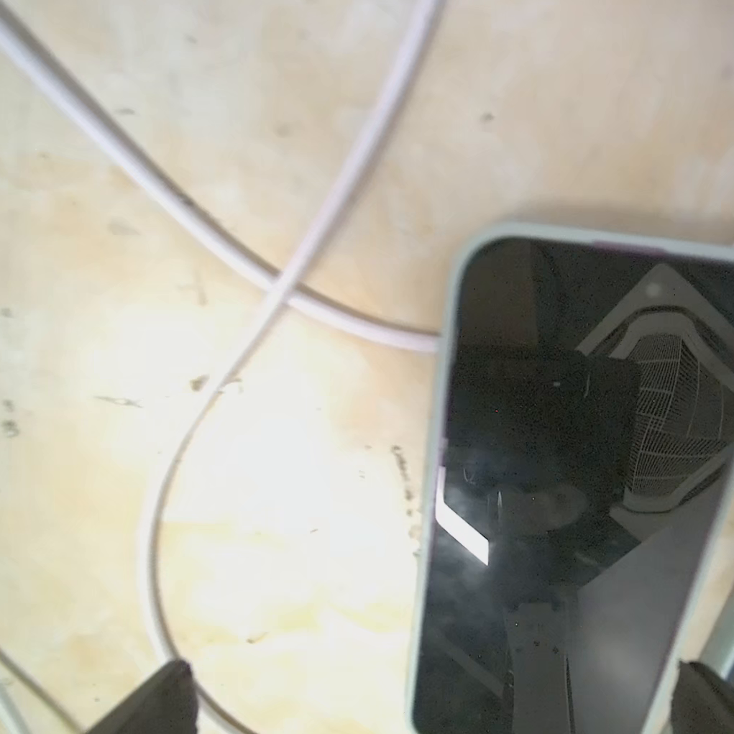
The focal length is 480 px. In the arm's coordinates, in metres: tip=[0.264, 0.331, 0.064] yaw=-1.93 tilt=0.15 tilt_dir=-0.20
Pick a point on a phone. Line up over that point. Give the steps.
Phone: at (610, 341)
Where the gripper would land: (460, 537)
Gap right in the image: about 0.035 m
Gap up in the image: about 0.052 m
Image right, in the arm's axes = (cos(yaw), sin(yaw)) = (cos(-1.93), sin(-1.93)) = (-0.352, -0.936)
Image up, in the arm's axes = (-sin(yaw), cos(yaw)) = (0.936, -0.352)
Move = gap right * image right + gap up * image up = 0.035 * (-0.352, -0.936) + 0.052 * (0.936, -0.352) = (0.036, -0.051) m
Goal = tip + move = (0.264, 0.331) + (0.036, -0.051) = (0.300, 0.280) m
Distance to move = sqrt(0.036^2 + (-0.051)^2) = 0.062 m
Already lined up (within 0.02 m)? 0.062 >= 0.02, so no
